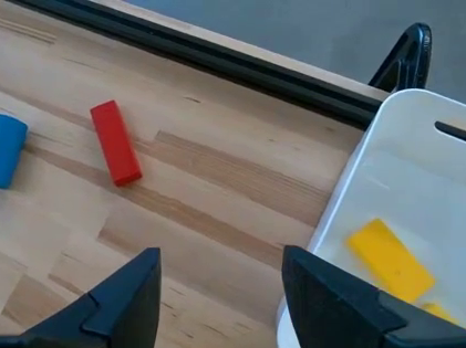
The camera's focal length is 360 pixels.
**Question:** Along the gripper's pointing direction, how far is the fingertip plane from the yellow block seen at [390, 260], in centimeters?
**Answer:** 14.4 centimeters along the approach axis.

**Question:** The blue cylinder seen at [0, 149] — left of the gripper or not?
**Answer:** yes

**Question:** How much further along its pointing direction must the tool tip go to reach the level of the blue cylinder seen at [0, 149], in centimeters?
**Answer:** Roughly 21.7 centimeters.

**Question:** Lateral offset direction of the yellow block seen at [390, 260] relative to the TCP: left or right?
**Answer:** Right, that's it.

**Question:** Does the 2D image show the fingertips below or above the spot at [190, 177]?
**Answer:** The fingertips appear below the spot at [190, 177] in the 2D image.

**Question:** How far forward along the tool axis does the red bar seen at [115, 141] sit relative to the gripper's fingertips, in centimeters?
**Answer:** 22.1 centimeters more.

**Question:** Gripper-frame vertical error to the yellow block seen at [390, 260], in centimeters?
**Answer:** Move 8.3 centimeters down.

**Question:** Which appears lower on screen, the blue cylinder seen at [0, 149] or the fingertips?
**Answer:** The fingertips are lower in the photo.

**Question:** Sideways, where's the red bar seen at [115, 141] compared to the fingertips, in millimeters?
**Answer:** Something like 77 millimeters left.

